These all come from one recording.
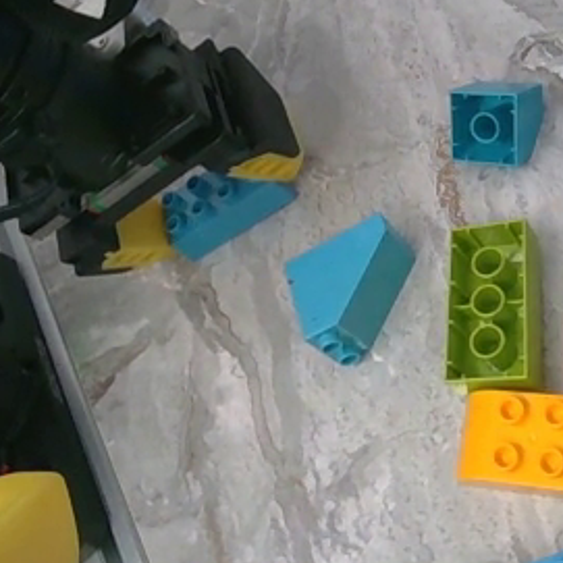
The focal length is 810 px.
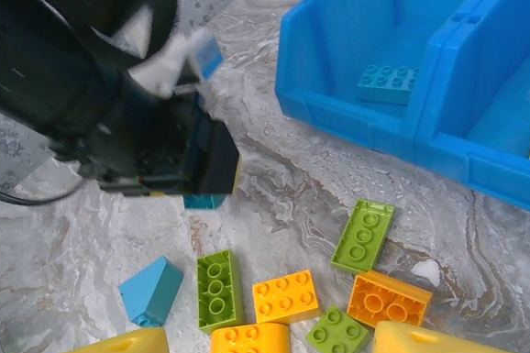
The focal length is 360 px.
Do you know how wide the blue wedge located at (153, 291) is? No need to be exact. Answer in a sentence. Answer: The span of the blue wedge located at (153, 291) from edge to edge is 6 centimeters.
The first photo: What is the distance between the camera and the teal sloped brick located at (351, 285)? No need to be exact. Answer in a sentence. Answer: From where the picture was taken, the teal sloped brick located at (351, 285) is about 32 centimeters away.
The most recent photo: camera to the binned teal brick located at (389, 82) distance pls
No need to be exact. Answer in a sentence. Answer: From the lens, the binned teal brick located at (389, 82) is about 36 centimeters away.
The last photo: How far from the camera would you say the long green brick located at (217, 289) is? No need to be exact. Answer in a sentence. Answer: The scene depth at the long green brick located at (217, 289) is 30 centimeters.
